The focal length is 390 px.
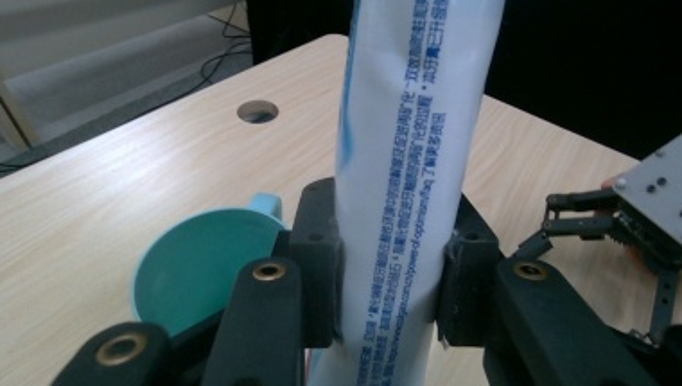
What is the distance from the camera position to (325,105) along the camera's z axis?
1.624 ft

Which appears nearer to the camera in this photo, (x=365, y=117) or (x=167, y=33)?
(x=365, y=117)

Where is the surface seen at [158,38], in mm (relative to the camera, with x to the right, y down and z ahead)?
(-974, -825, 2055)

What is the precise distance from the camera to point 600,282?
0.340 metres

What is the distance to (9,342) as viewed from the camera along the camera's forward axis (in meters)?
0.262

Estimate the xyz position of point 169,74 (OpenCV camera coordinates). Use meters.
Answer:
(-0.813, -0.562, 1.830)

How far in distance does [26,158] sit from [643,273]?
5.615 feet

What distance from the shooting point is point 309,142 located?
43.9 centimetres

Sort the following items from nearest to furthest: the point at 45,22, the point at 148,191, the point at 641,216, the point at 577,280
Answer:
the point at 641,216
the point at 577,280
the point at 148,191
the point at 45,22

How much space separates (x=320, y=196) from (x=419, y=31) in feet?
0.153

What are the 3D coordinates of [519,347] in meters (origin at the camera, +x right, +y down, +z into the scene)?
(0.028, 0.024, 0.062)

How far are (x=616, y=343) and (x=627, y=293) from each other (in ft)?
1.162

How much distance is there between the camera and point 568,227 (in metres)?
0.312

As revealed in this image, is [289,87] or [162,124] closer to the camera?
[162,124]

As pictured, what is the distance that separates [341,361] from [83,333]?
0.261m

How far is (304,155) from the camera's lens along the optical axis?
42.1 cm

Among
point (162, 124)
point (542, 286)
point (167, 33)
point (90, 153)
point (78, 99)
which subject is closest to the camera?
point (542, 286)

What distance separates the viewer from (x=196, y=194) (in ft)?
1.209

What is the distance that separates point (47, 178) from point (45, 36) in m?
1.218

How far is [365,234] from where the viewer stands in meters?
0.078

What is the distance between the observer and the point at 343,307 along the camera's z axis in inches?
3.35

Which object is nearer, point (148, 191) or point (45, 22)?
point (148, 191)

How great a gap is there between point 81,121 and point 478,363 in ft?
5.670
